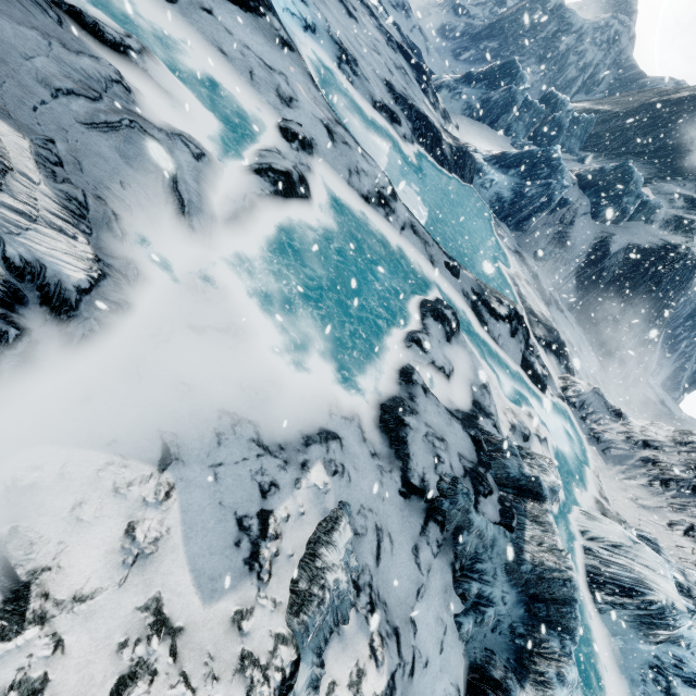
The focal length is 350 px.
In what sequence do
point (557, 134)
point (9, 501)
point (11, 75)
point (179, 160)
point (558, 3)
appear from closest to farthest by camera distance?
1. point (9, 501)
2. point (11, 75)
3. point (179, 160)
4. point (557, 134)
5. point (558, 3)

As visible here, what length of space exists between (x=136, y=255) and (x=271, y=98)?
19.4 feet

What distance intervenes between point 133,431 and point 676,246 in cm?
4387

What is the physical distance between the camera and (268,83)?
25.0 ft

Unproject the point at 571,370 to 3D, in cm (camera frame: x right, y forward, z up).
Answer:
(1172, 1825, -117)

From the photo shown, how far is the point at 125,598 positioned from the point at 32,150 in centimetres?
377

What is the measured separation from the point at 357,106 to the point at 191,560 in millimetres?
15329

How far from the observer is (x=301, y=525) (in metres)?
3.44

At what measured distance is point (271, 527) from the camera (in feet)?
10.2

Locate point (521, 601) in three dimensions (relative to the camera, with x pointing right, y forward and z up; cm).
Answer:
(241, 484, -353)

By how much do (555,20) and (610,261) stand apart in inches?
2577

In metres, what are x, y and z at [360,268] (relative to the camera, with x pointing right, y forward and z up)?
(0.28, 7.77, 1.78)

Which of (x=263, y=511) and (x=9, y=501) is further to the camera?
(x=263, y=511)

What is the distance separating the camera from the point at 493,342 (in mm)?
11547

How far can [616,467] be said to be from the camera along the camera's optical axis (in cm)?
1435

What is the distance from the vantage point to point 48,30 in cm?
395

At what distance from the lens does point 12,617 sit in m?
1.96

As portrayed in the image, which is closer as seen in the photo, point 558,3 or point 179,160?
point 179,160

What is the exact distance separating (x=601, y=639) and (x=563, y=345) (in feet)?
45.1

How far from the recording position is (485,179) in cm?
2727

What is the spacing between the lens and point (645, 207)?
109 ft

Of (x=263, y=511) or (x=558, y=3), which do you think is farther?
(x=558, y=3)

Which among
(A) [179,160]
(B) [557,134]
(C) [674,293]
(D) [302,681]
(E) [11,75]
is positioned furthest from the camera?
(B) [557,134]
